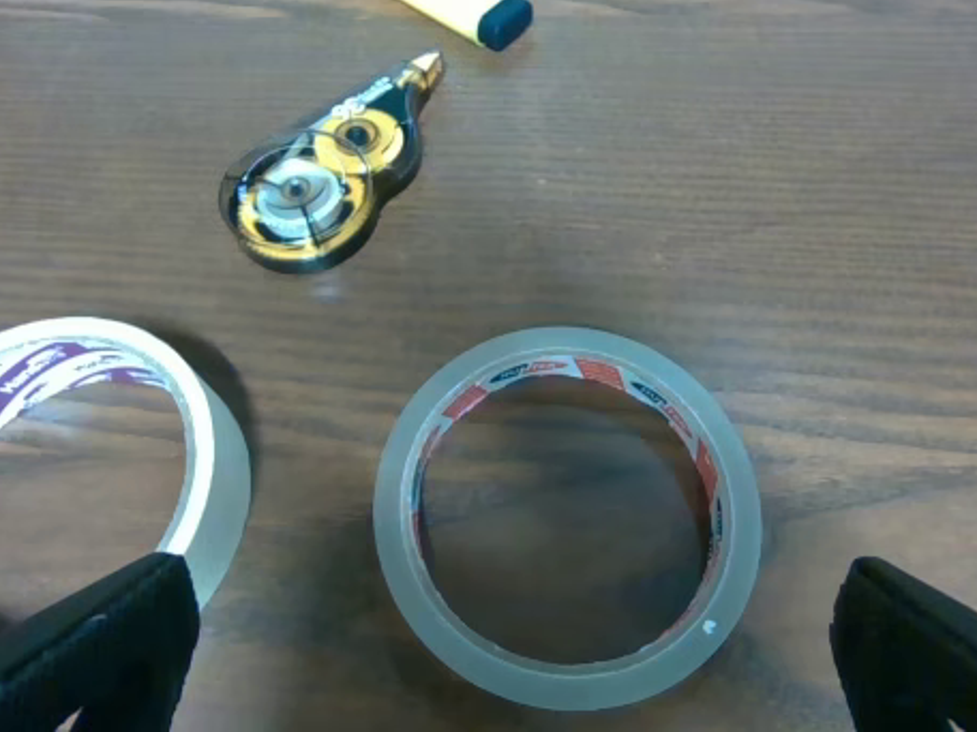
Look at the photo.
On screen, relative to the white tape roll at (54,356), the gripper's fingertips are lower.
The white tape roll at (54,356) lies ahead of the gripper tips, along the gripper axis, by 4 inches.
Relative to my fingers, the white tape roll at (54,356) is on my left.
